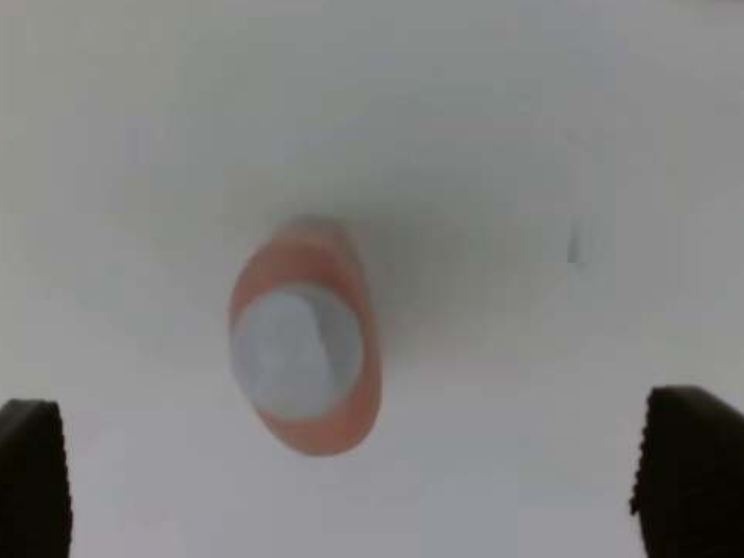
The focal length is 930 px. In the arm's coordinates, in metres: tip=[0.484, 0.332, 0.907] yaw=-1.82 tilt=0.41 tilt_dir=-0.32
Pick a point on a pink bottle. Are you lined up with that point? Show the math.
Pink bottle: at (302, 326)
Where the gripper would land: (334, 342)
Error right in the image ≈ -0.006 m
Error up in the image ≈ 0.004 m
Image right, in the arm's axes = (cos(yaw), sin(yaw)) = (cos(-1.82), sin(-1.82)) = (-0.247, -0.969)
Image up, in the arm's axes = (-sin(yaw), cos(yaw)) = (0.969, -0.247)
Move = error right * image right + error up * image up = -0.006 * (-0.247, -0.969) + 0.004 * (0.969, -0.247) = (0.005, 0.005) m
Goal = tip + move = (0.484, 0.332) + (0.005, 0.005) = (0.489, 0.337) m
Length of the move = sqrt(0.005^2 + 0.005^2) = 0.007 m
Lined up (within 0.02 m)? 0.007 < 0.02, so yes
